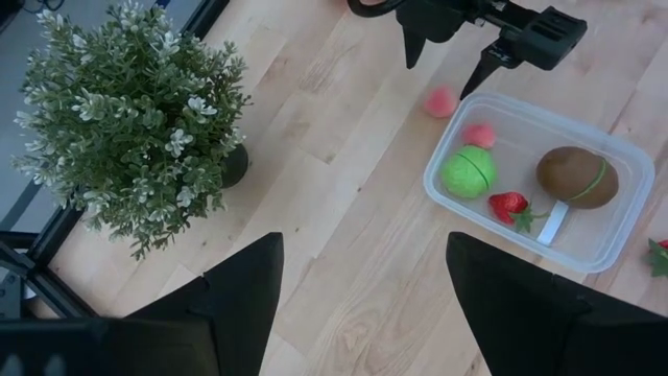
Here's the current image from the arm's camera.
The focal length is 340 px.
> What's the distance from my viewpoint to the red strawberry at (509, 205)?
32.4cm
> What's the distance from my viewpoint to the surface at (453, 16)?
23.2cm
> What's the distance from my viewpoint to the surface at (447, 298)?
34.6cm
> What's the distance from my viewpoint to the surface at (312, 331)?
36.4cm
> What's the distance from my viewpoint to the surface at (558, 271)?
33.1cm
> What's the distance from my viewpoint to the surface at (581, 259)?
32.6cm
